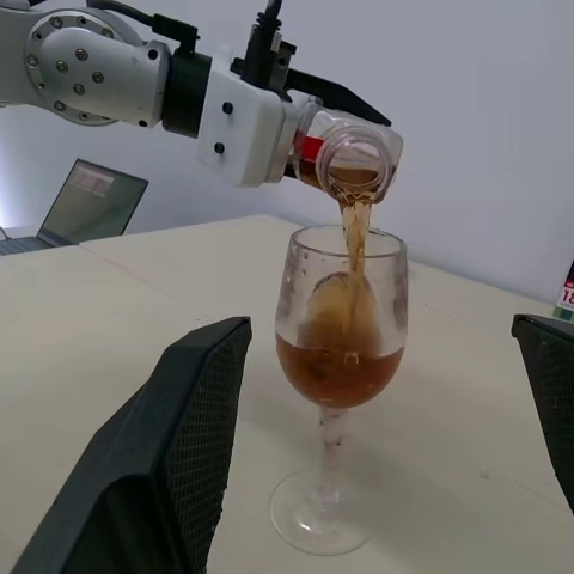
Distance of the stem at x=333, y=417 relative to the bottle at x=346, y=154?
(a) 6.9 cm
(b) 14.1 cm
b
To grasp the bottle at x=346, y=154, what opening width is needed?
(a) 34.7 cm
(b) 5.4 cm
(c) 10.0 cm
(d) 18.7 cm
b
